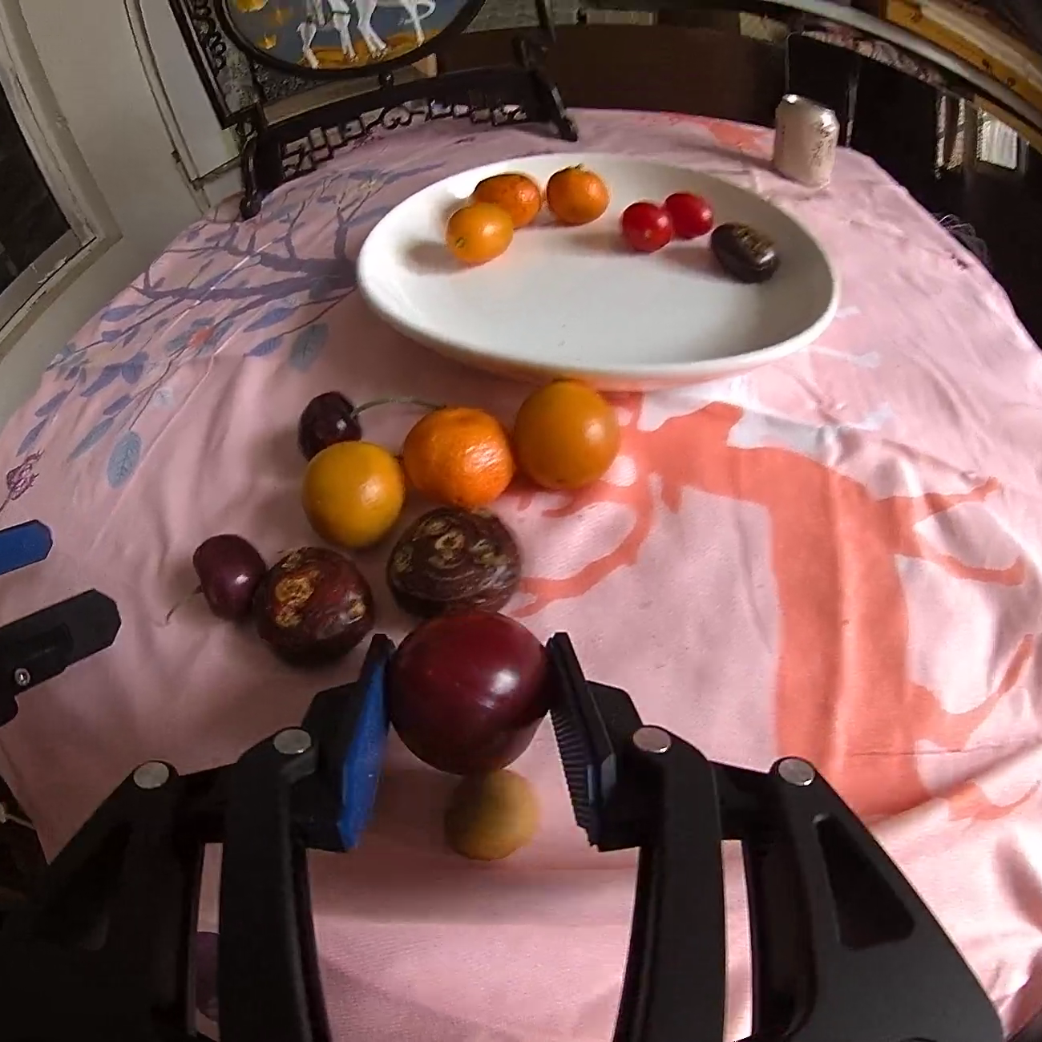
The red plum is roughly 37 mm across.
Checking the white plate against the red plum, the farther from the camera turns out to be the white plate.
